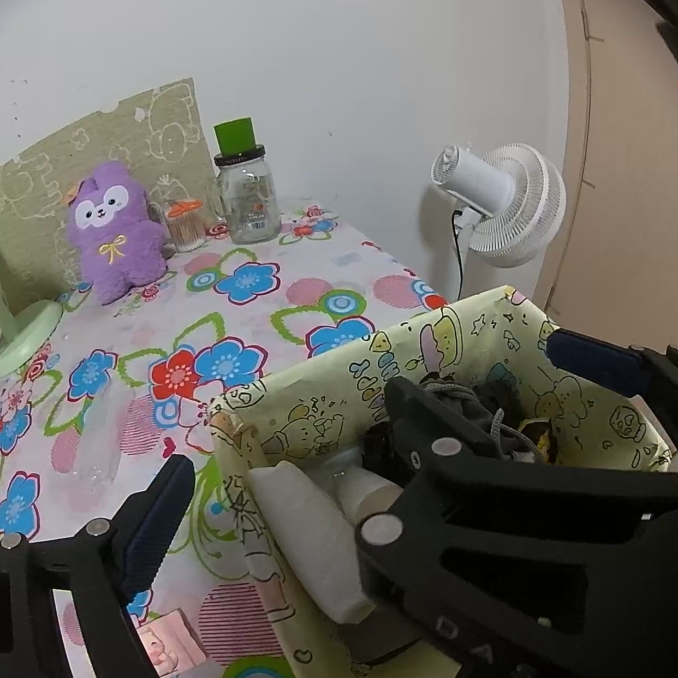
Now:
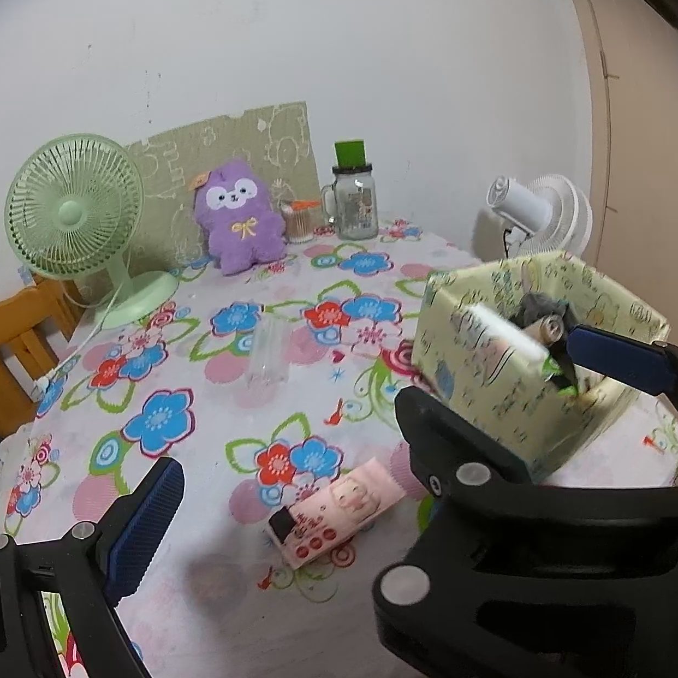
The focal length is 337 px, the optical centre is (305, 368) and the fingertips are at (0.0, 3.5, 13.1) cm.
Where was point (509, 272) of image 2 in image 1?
[389, 353]
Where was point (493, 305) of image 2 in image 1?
[357, 408]
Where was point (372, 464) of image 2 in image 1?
[176, 618]
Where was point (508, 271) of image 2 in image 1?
[388, 351]
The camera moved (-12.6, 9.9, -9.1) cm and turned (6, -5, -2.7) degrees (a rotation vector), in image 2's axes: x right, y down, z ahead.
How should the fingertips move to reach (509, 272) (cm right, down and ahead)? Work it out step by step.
Match in image 1: (389, 353)
Lens distortion: too large to triangulate
Estimated depth ≈ 25.7 cm
Right of the camera ≈ 18.5 cm
Down from the camera ≈ -8.8 cm
Offset = (right, down, depth) − fingertips = (18.5, -8.8, 25.7) − (0.0, 3.5, 13.1) = (18.5, -12.3, 12.6) cm
Between the fingers? no
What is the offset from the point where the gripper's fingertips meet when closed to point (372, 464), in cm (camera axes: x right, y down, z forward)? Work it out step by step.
Match in image 1: (176, 618)
Lens distortion: too large to triangulate
Estimated depth ≈ 23.8 cm
Right of the camera ≈ 4.9 cm
Down from the camera ≈ 7.1 cm
Offset = (right, down, depth) − fingertips = (4.9, 7.1, 23.8) − (0.0, 3.5, 13.1) = (4.9, 3.6, 10.7) cm
Between the fingers? no
